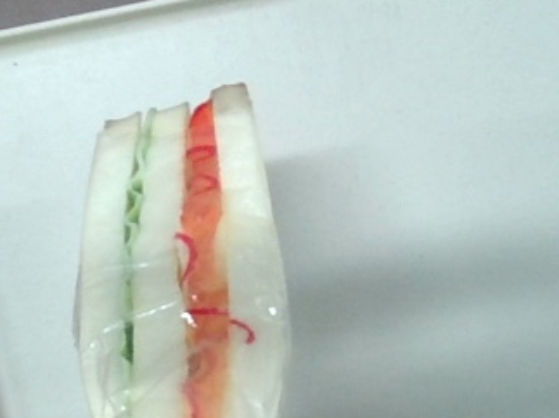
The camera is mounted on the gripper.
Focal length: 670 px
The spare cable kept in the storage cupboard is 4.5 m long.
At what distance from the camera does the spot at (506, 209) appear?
337 mm.
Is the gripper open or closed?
The gripper can't be seen in this photo, so there's no telling whether it is open or closed.
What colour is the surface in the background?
It is a pale white with a slight bluish-green tint.
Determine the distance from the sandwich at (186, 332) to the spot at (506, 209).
232 mm.
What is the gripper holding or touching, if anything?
No gripper is visible in the photo, so it can't be seen holding or touching anything.
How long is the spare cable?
4.5 m
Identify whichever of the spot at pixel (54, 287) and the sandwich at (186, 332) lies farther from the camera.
The spot at pixel (54, 287).
